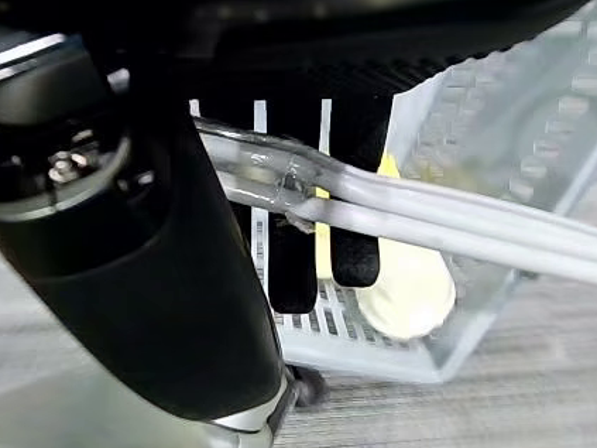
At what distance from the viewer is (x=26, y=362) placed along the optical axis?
56.4 centimetres

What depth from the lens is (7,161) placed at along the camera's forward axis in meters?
0.051

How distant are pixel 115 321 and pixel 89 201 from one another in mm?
20

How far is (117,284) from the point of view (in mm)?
58

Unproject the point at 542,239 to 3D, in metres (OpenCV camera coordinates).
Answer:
(0.074, 0.005, 0.137)

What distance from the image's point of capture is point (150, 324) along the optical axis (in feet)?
0.212

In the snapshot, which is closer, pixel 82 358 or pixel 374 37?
pixel 374 37

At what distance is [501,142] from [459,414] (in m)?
0.438

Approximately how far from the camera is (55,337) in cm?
57.6

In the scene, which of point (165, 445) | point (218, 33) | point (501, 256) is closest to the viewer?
point (218, 33)

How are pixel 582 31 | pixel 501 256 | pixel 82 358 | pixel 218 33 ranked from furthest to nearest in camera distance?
pixel 82 358
pixel 582 31
pixel 501 256
pixel 218 33

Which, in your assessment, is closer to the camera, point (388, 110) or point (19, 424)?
point (388, 110)

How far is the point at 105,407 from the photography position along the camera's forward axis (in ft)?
0.620

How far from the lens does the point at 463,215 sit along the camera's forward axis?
0.123m

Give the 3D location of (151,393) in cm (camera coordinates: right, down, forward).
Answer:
(-2.8, 3.2, 7.8)

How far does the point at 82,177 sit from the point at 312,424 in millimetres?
597

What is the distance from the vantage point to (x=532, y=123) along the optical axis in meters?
0.281

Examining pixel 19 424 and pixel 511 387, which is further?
pixel 511 387

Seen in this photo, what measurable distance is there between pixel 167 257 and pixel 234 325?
21mm

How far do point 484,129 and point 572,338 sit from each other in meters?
0.464

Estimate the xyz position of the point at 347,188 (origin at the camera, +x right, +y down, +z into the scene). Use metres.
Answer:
(0.012, -0.009, 0.103)

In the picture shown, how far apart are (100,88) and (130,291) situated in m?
0.028

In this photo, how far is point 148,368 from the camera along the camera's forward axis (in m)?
0.070
